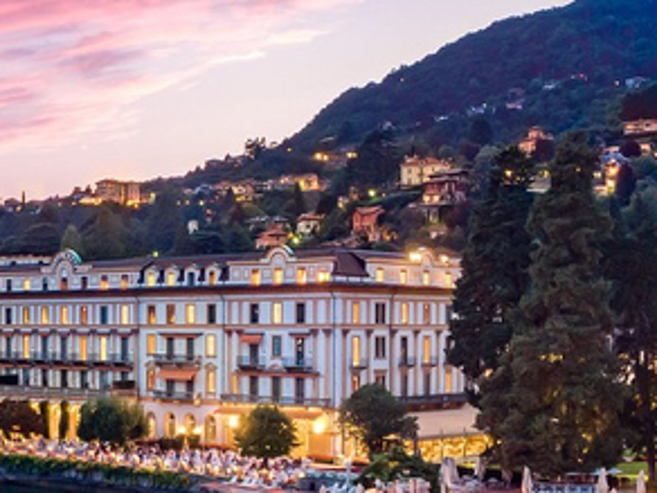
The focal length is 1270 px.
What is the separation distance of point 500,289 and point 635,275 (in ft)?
24.4

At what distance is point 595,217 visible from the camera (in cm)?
6896

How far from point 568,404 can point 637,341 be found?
340 inches

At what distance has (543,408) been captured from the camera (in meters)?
67.0

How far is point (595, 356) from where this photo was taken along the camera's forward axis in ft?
218

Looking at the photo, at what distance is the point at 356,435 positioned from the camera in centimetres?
7881

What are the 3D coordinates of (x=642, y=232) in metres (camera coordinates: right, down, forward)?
(17.39, -0.70, 74.94)

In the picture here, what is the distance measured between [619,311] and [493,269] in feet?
26.0

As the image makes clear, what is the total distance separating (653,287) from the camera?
73.9 metres

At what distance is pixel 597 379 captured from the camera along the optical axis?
6616 cm

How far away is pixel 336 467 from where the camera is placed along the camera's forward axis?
7934 cm

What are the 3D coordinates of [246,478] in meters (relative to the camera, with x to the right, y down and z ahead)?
(-4.90, 13.83, 75.51)

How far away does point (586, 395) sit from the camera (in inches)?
2598

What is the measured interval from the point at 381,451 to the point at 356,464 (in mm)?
1735

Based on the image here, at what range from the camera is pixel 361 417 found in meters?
77.6

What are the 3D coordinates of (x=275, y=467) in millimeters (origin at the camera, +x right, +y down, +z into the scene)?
(-3245, 13448, 77406)
